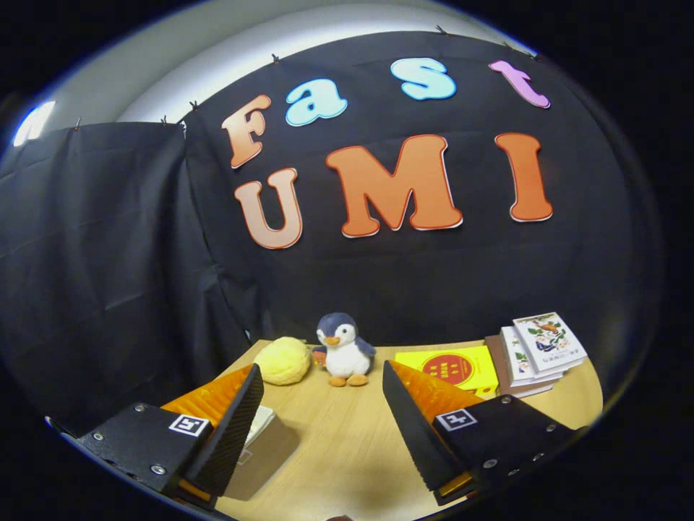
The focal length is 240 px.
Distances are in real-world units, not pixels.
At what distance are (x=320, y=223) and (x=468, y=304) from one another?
1.818 ft

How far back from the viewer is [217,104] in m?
0.786

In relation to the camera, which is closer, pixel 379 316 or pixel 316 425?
pixel 316 425

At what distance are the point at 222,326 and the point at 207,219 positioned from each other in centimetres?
60.9

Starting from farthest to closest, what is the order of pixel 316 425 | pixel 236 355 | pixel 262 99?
pixel 236 355 → pixel 262 99 → pixel 316 425

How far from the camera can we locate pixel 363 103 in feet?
1.922

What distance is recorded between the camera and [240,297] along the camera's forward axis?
1.052 m

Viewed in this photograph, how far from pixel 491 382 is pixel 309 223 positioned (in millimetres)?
750

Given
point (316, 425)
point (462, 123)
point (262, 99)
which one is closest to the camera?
point (316, 425)

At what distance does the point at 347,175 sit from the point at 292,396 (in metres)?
0.730

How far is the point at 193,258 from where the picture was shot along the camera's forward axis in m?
0.948

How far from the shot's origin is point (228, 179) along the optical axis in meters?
0.873

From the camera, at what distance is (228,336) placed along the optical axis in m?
1.025

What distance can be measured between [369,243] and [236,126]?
0.798 metres

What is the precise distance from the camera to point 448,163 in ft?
1.839

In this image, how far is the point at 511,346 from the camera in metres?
0.446

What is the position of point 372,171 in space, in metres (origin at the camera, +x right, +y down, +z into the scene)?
(0.080, -0.298, 0.647)

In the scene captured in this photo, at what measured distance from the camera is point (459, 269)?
0.638 m

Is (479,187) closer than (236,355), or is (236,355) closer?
(479,187)

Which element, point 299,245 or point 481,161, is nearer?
point 481,161

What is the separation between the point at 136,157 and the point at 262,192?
0.772 metres

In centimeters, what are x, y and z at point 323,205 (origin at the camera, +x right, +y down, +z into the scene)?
(-7.2, -20.2, 74.4)

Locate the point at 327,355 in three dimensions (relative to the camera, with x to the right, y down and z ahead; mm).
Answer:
(-47, 285, 575)
